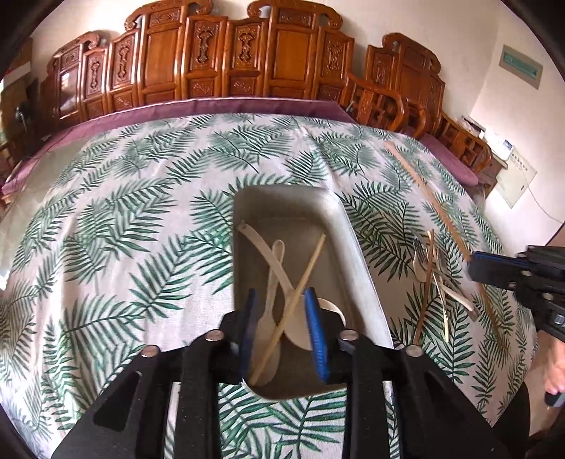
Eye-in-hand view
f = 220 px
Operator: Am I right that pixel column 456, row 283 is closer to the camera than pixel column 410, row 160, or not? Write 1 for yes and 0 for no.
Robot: 1
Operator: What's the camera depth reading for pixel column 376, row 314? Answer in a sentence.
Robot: That's 169 mm.
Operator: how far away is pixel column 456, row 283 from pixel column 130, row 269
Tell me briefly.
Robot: approx 459 mm
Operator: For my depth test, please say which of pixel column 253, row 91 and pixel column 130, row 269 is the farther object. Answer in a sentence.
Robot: Pixel column 253, row 91 lies farther out.
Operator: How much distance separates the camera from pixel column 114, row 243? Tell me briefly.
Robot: 221 mm.
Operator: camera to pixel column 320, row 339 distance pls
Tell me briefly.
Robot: Around 79 mm.
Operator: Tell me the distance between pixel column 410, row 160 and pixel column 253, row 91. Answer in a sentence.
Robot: I'd say 889 mm.
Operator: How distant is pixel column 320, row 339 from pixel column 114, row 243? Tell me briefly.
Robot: approx 275 mm
